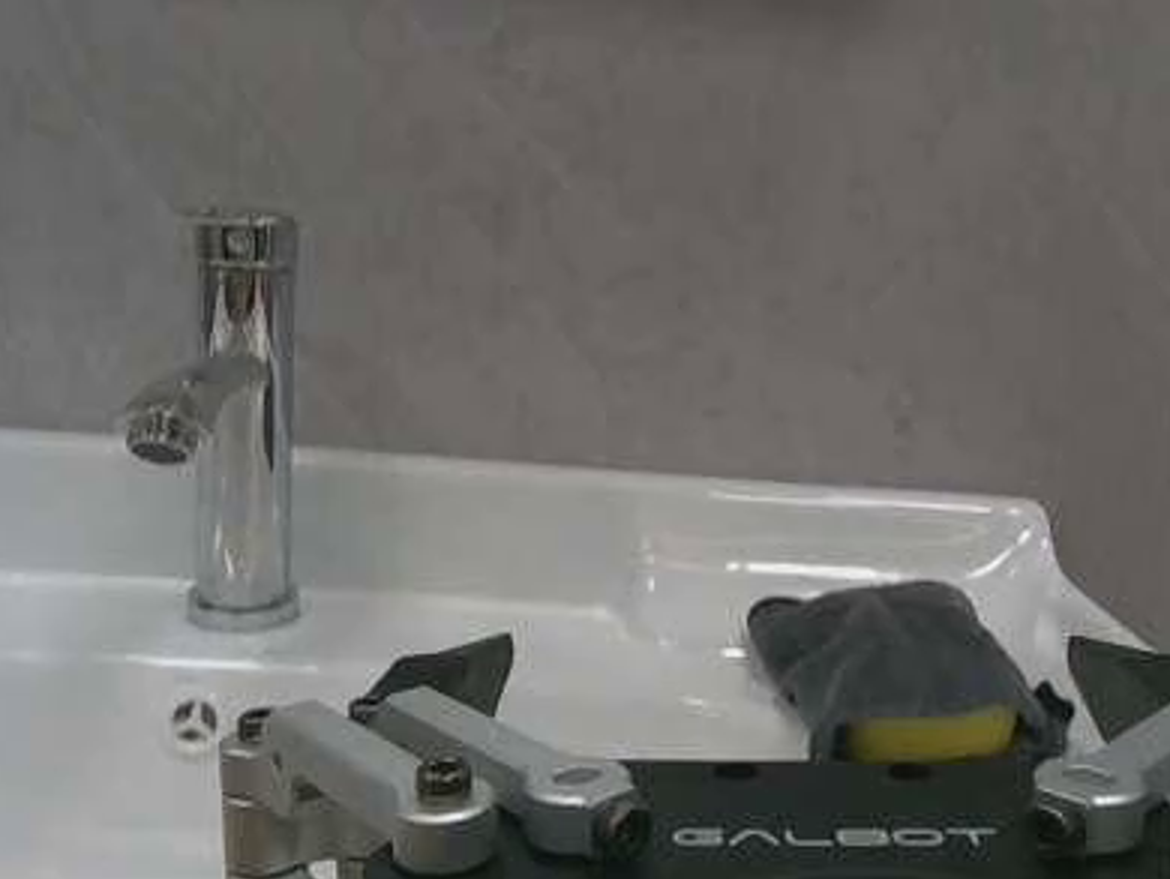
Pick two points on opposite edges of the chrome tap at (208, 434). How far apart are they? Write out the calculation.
Actual size ≈ 19.0 cm
Edges: (207, 211), (210, 625)
Size in the image = √((210 − 207)² + (625 − 211)²) = 414 px
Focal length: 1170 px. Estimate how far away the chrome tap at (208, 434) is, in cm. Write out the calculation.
Distance from the camera = focal length × actual size ÷ size in the image = 1170 × 19.0 ÷ 414 = 53.7 cm
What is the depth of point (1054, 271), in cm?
64.5
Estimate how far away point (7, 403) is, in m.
0.59
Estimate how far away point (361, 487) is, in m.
0.60
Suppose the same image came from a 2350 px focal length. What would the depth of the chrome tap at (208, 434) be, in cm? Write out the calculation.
Distance from the camera = focal length × actual size ÷ size in the image = 2350 × 19.0 ÷ 414 = 107.9 cm
